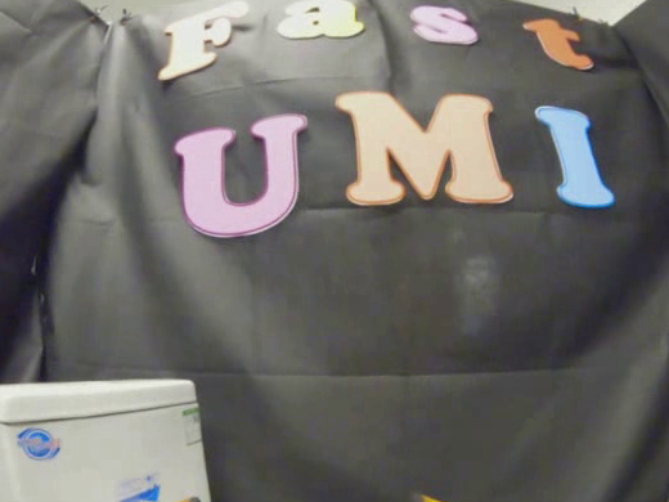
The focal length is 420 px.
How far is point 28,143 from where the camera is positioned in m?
0.72

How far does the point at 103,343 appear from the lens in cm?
76.2

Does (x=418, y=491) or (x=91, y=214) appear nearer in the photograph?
(x=418, y=491)

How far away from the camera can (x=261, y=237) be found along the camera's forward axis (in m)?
0.83

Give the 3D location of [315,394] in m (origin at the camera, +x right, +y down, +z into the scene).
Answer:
(-0.034, 0.300, 0.730)

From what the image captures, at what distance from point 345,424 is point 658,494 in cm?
78.5

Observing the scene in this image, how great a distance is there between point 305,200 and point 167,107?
0.48 meters

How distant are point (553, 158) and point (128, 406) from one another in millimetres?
966

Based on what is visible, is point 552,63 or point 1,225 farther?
point 552,63

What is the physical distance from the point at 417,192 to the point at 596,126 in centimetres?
55.2

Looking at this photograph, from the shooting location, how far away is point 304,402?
2.381ft

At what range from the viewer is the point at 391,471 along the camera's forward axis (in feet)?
2.19

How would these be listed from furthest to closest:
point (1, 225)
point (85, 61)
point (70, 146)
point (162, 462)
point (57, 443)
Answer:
point (85, 61)
point (70, 146)
point (1, 225)
point (162, 462)
point (57, 443)

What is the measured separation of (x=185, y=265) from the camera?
829 millimetres

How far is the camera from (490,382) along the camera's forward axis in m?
0.72

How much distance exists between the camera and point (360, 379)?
0.74 meters

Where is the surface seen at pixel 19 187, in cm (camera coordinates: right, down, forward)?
(-62.3, -19.3, 68.0)

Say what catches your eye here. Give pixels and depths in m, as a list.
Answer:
- cistern [86, 461]: 0.365 m
